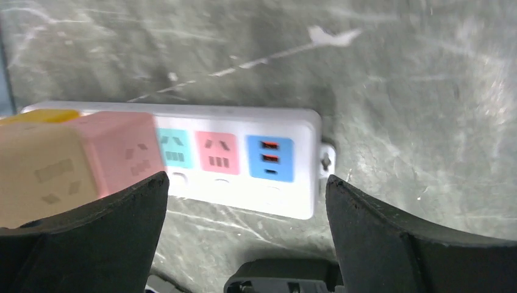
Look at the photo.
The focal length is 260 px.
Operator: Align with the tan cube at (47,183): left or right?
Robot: Left.
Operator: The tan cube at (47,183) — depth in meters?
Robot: Around 0.144 m.
